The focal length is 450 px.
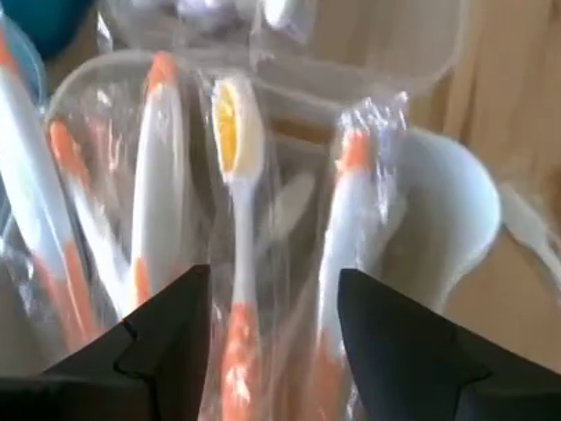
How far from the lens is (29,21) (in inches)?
7.35

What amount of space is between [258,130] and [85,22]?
14.0 cm

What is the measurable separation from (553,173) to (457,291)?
76mm

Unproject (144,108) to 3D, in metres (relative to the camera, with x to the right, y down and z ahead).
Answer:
(-0.040, -0.030, 0.128)

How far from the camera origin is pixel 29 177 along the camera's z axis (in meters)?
0.116

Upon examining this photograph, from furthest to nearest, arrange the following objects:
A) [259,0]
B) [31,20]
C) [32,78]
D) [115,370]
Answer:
[31,20] → [259,0] → [32,78] → [115,370]

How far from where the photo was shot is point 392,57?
0.756 ft

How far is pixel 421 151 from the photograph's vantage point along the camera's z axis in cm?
14.3

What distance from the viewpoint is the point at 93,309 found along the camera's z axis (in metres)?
0.125

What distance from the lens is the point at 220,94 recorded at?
126 millimetres

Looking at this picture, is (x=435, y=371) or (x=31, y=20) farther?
(x=31, y=20)

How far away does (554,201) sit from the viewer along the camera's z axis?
226 mm

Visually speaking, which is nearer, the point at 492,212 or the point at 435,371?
the point at 435,371

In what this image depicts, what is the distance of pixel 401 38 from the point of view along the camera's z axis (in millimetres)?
233

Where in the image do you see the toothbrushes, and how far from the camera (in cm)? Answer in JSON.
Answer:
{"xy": [244, 244], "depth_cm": 12.5}

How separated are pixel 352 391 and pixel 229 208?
0.227 ft

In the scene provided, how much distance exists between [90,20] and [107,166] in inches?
4.86

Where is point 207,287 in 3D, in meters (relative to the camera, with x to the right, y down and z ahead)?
(-0.016, 0.016, 0.094)
